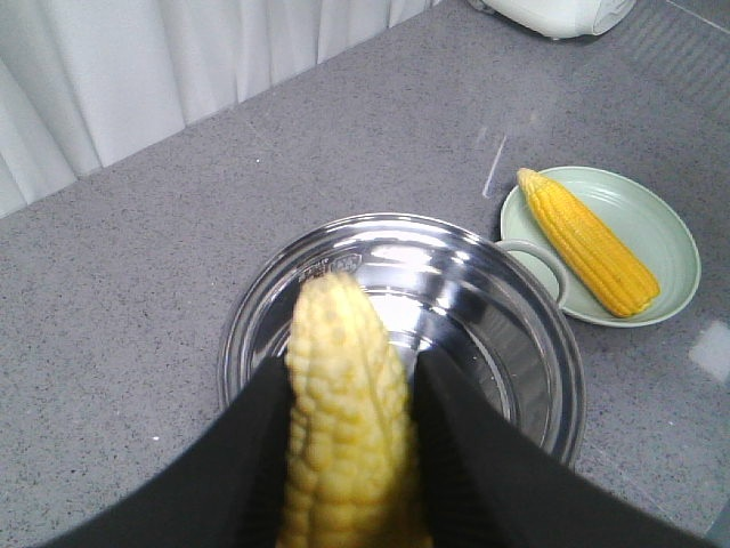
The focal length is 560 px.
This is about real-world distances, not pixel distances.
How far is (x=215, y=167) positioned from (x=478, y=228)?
289 mm

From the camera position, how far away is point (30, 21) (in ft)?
1.55

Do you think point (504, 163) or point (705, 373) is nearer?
point (705, 373)

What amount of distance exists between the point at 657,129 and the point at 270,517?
741mm

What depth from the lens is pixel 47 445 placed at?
43.9cm

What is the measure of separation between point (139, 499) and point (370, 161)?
0.58 m

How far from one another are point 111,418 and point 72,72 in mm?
307

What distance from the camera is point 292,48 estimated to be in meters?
0.69

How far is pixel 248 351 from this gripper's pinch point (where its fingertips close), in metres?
0.26

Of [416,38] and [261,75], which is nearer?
[261,75]

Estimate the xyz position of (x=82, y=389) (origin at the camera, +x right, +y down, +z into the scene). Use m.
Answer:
(-0.220, 0.115, 0.466)

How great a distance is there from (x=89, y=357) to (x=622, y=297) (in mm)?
465

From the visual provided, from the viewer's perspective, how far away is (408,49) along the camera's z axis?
755mm

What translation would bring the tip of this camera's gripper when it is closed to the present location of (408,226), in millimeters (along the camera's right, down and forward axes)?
(42, -47, 305)

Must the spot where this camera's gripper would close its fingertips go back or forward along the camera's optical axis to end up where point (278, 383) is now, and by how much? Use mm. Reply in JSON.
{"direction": "back", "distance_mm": 19}

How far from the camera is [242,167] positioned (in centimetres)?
61.7

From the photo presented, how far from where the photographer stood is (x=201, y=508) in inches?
2.62

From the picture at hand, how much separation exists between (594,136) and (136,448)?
1.936 feet

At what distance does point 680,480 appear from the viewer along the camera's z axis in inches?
17.95

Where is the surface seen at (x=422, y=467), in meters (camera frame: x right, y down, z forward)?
(0.013, 0.042, 0.108)

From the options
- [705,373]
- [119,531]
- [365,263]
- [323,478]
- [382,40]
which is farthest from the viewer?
[382,40]

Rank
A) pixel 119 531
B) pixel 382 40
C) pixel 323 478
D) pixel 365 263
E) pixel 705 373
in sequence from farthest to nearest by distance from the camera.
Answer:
pixel 382 40 → pixel 705 373 → pixel 365 263 → pixel 323 478 → pixel 119 531

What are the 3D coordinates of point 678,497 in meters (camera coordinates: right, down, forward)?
(0.255, 0.195, 0.449)

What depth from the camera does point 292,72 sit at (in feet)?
2.33

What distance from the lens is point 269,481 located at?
0.280 ft

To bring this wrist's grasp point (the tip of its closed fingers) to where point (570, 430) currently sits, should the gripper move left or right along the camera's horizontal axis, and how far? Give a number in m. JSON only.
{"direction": "right", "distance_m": 0.132}
